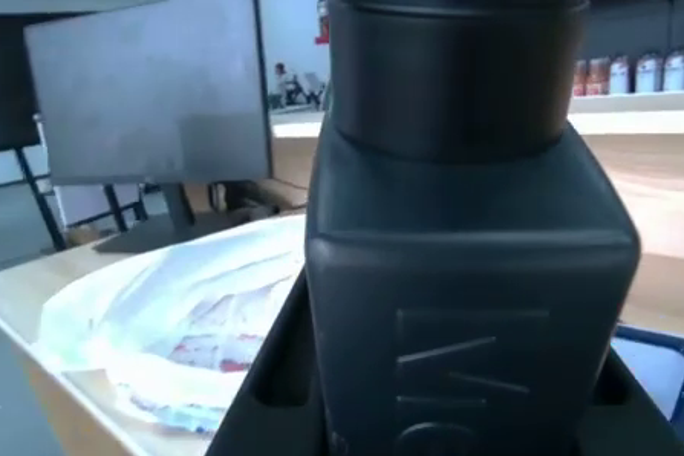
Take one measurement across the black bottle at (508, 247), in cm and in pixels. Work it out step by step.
True span ≈ 3.6 cm
Opposite edges: (306, 247), (638, 247)
Span in pixels = 638 - 306 = 332 px
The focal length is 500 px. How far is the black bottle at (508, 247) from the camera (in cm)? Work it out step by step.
Depth = focal length · true span / span in pixels = 500 · 3.6 / 332 = 5.4 cm
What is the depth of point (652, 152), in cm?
54.0
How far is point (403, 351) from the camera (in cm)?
6.1
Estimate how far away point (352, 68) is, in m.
0.061
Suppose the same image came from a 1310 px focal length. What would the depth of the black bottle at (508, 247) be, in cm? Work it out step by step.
Depth = focal length · true span / span in pixels = 1310 · 3.6 / 332 = 14.2 cm
